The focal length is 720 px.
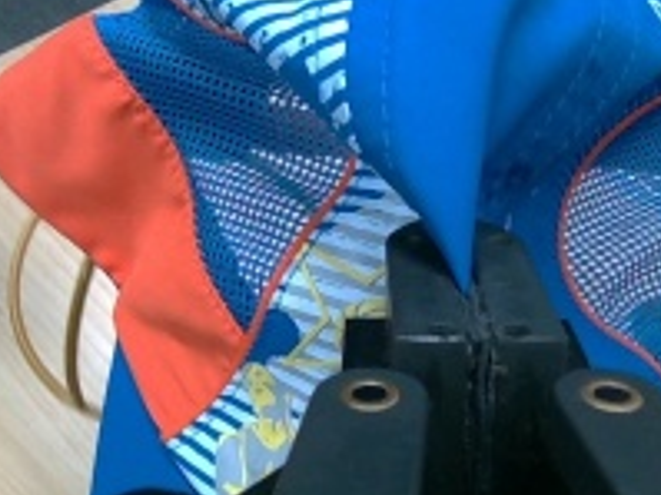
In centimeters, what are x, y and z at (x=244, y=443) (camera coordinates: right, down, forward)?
(-1.5, 3.4, 12.7)

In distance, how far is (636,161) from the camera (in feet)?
0.413

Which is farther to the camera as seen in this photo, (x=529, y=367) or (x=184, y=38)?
(x=184, y=38)

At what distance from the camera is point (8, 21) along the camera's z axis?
1588mm

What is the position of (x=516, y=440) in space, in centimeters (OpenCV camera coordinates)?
(2.1, 2.2, 8.0)

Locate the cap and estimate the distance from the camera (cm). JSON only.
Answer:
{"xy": [433, 167], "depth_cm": 9.5}

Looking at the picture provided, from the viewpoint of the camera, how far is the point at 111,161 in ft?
0.482

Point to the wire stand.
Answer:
(21, 300)

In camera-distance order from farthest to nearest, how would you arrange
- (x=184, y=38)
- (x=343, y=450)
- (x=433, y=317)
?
1. (x=184, y=38)
2. (x=433, y=317)
3. (x=343, y=450)

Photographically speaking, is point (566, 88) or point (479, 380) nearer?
point (479, 380)

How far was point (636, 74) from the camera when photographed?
111 millimetres

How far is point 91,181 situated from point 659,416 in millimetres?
119

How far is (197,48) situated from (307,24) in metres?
0.032

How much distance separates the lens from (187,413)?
136 millimetres

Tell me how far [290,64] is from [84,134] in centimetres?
6.0

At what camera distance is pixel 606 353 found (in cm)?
11.7

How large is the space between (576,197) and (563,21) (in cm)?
3.4

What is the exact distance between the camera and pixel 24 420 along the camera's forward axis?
0.451 metres

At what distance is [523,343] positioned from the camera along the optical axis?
7.8 centimetres
